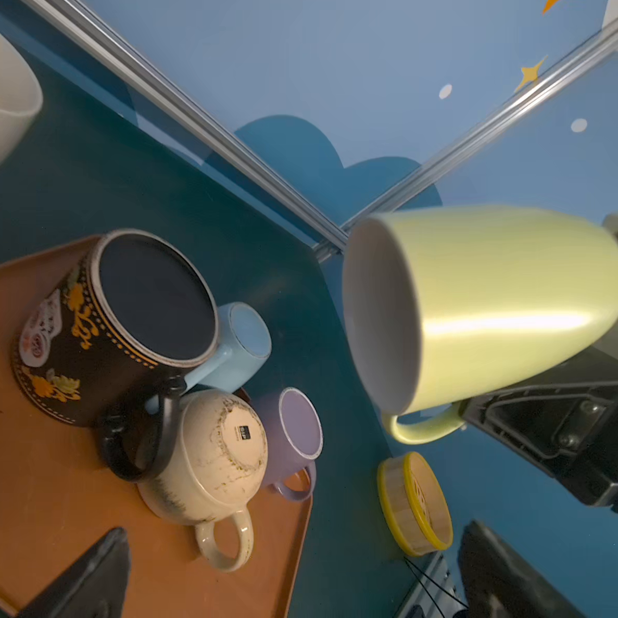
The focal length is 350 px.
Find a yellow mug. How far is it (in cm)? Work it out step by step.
Location: (481, 291)
Endpoints: (436, 208), (524, 378)
Span in the image = sqrt((524 - 436)^2 + (378 - 208)^2) = 191 px
Physical span: about 7.2 cm
Distance = focal length * physical span / span in the image = 350 * 7.2 / 191 = 13.2 cm
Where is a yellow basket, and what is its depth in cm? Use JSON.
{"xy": [412, 499], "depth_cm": 58.9}
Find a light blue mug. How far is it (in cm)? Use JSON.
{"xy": [241, 354], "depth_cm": 30.9}
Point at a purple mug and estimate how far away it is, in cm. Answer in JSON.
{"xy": [287, 413], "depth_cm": 34.5}
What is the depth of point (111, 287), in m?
0.209
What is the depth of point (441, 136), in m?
0.759
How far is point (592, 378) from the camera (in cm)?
17.6
